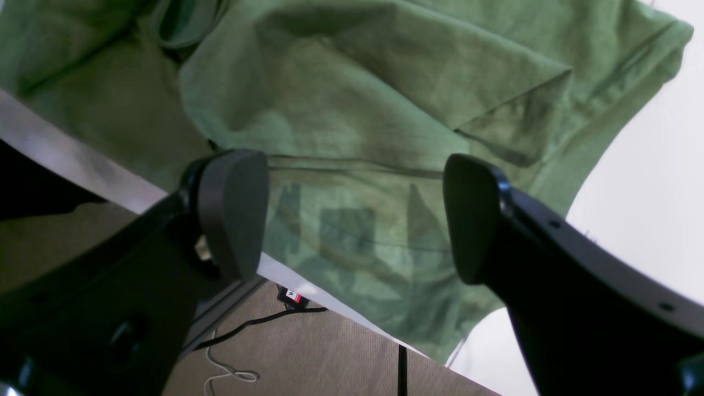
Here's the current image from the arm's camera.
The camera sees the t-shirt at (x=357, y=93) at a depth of 19cm.
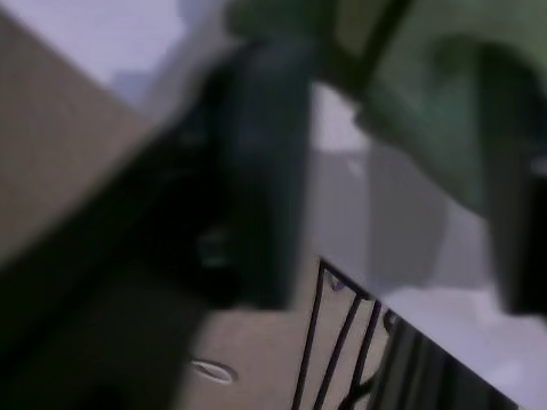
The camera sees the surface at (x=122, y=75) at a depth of 19cm.
